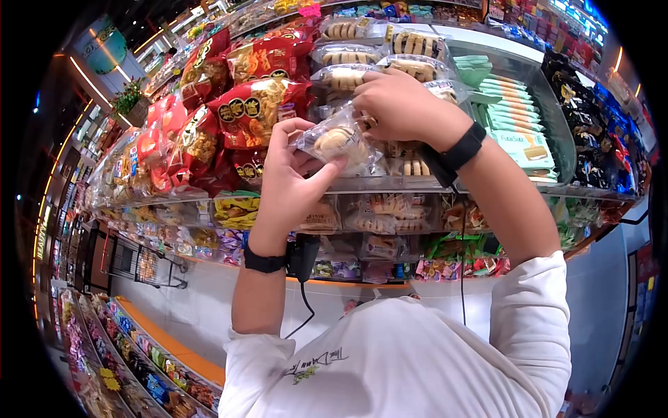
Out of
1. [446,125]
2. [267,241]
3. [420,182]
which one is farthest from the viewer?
[420,182]

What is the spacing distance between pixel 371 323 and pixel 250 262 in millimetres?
233

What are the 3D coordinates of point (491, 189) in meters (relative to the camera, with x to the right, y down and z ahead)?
(0.169, -0.026, 0.195)

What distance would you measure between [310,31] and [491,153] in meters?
0.377

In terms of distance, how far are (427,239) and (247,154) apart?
652 mm

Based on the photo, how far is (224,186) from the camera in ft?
1.138

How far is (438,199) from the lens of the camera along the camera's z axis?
0.498 m

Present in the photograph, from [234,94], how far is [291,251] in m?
0.235

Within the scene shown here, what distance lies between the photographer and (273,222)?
0.235 m

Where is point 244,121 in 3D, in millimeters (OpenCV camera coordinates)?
(-133, -124, 251)

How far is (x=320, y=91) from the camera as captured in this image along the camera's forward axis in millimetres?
358

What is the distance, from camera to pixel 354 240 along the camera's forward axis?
0.880 m

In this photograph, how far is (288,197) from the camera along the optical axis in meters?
0.228

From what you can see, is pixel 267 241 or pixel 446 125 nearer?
pixel 446 125

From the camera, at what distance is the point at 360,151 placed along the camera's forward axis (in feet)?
0.882

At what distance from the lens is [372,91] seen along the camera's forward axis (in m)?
0.235

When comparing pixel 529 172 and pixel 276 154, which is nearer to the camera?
pixel 276 154

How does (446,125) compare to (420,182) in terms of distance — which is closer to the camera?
(446,125)

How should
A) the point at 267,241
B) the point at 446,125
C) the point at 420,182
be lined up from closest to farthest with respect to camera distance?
the point at 446,125
the point at 267,241
the point at 420,182

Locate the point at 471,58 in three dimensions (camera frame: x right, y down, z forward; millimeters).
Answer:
(241, -285, 261)

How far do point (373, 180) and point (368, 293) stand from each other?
124.1cm

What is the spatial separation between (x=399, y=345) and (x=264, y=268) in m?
0.218

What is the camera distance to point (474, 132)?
0.610 feet
